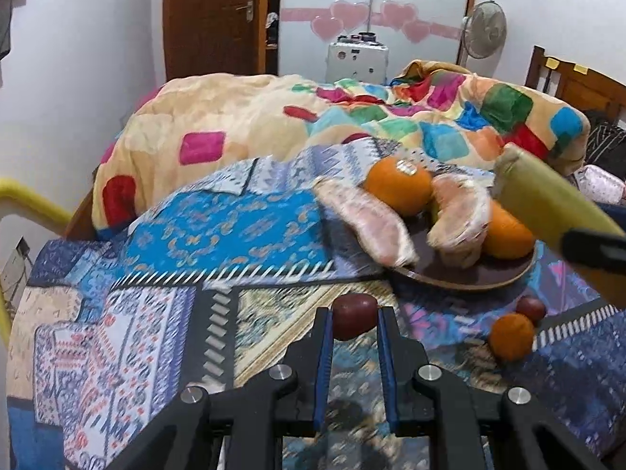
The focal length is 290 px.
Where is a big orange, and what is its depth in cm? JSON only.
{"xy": [399, 182], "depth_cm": 26.0}
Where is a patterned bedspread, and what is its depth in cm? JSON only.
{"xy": [150, 312], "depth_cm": 18.7}
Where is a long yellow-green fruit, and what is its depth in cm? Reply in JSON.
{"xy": [535, 193], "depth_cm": 12.6}
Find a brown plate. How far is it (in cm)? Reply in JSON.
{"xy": [492, 273], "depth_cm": 23.4}
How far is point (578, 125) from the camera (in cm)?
54.0
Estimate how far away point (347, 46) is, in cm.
145.3
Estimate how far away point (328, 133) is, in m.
0.493
